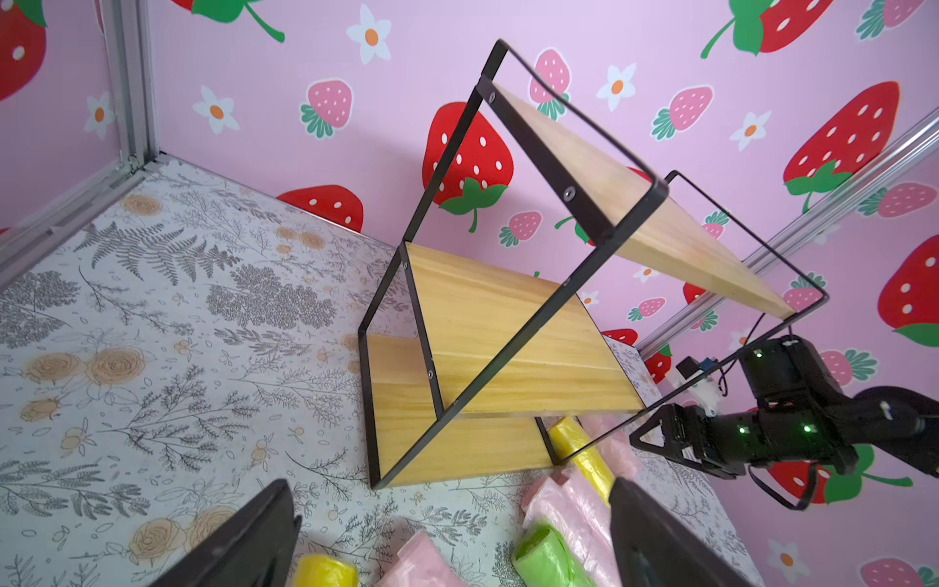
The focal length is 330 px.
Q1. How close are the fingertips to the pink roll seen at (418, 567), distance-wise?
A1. 0.261 metres

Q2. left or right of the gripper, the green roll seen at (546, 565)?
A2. right

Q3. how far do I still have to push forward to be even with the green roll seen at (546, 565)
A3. 0.135 metres

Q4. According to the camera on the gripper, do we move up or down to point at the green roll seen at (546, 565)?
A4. down

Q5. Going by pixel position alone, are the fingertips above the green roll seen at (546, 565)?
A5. yes

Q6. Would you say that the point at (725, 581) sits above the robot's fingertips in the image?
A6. no

